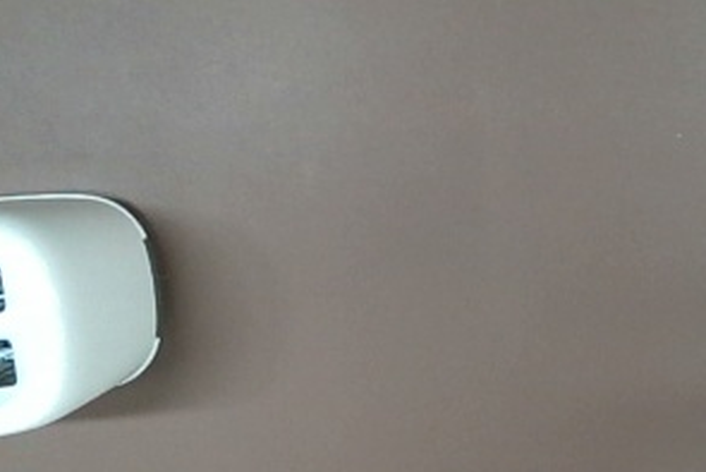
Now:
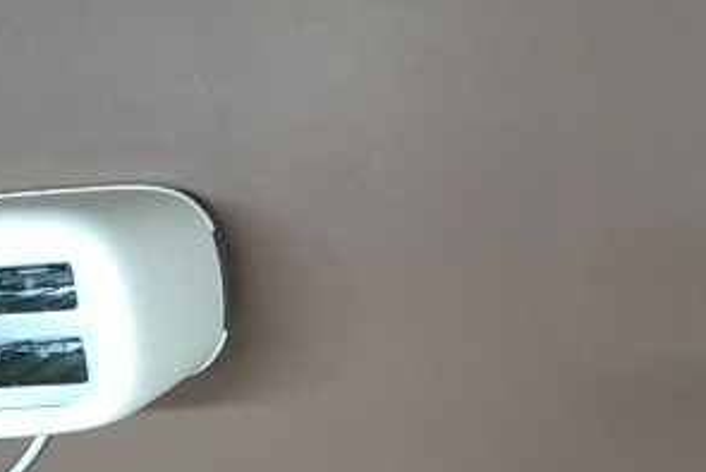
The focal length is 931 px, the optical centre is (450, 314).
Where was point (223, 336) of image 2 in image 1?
[157, 343]
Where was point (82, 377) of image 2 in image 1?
[11, 380]
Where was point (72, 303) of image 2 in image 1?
[0, 306]
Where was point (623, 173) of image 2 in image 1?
[548, 179]
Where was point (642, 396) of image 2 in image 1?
[571, 397]
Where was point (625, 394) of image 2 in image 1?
[555, 394]
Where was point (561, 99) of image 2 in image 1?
[487, 108]
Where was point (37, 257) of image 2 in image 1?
out of view
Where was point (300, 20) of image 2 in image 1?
[231, 31]
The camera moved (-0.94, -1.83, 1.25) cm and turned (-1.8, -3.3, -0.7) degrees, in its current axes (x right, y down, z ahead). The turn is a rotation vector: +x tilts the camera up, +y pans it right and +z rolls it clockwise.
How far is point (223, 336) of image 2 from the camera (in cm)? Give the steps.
In image 1: (157, 343)
Lens distortion: small
Corrected for the turn = (157, 343) rotated by (1.8, 3.3, 0.7) degrees = (215, 310)
Shift in y = 310 - 336 = -26 px
Pixels from centre = 310 - 314 = -4 px
Depth = (focal length * move down - pixels from centre * move ahead) / shift = (931 * (-1.83) - (-4) * 1.25) / (-26) = (-1703.73 - (-5)) / (-26) = -1698.73 / (-26) = 65.3 cm
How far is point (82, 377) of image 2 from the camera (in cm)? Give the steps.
In image 1: (11, 380)
Lens distortion: small
Corrected for the turn = (11, 380) rotated by (1.8, 3.3, 0.7) degrees = (75, 344)
Shift in y = 344 - 377 = -33 px
Pixels from centre = 344 - 314 = 30 px
Depth = (focal length * move down - pixels from centre * move ahead) / shift = (931 * (-1.83) - 30 * 1.25) / (-33) = (-1703.73 - 37.5) / (-33) = -1741.23 / (-33) = 52.8 cm
